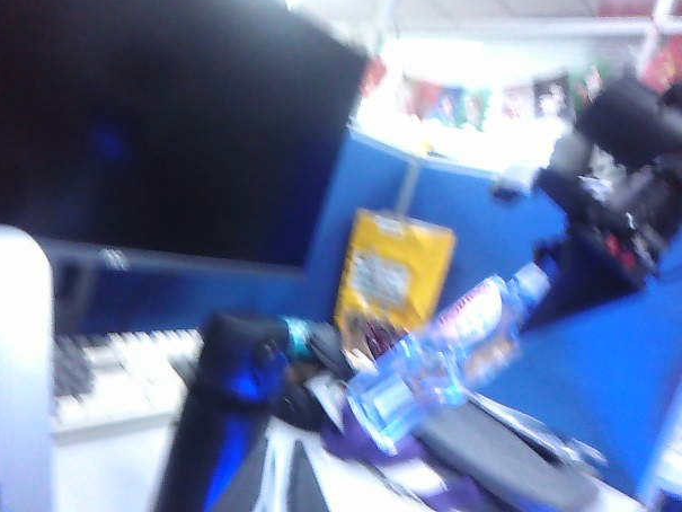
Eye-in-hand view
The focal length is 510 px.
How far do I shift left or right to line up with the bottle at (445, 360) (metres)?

The lateral move that lines the hand up with the bottle at (445, 360) is 0.09 m right.

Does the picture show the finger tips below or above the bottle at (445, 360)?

The finger tips appear below the bottle at (445, 360) in the picture.

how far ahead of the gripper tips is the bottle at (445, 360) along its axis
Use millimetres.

The fingertips would draw even with the bottle at (445, 360) after a forward move of 233 mm.

